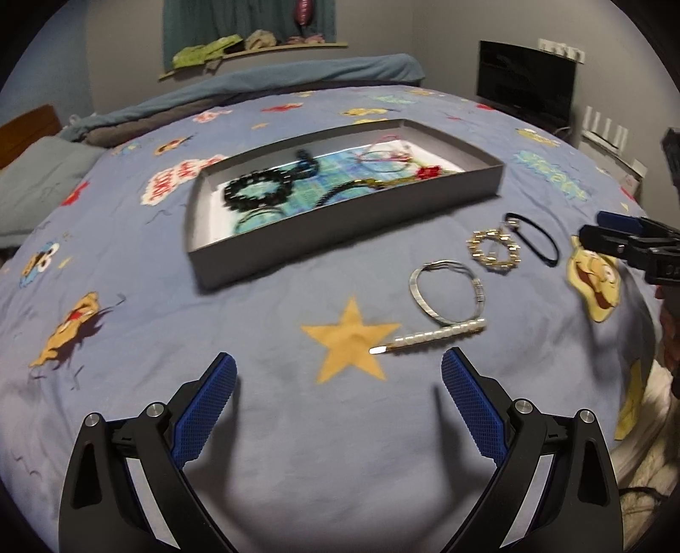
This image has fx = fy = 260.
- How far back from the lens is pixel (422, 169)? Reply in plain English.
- Looks like 26.2 cm.
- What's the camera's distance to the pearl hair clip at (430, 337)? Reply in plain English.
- Somewhere near 13.7 cm.
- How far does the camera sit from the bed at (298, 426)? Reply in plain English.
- Its depth is about 11.0 cm.
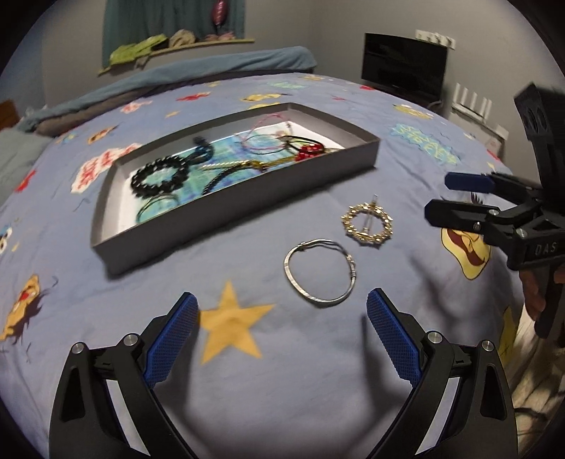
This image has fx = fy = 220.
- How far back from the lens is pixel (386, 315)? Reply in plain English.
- Looks like 8.7 cm.
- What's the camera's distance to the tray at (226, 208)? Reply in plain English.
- Somewhere near 15.9 cm.
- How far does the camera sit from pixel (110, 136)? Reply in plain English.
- Its depth is about 39.2 cm.
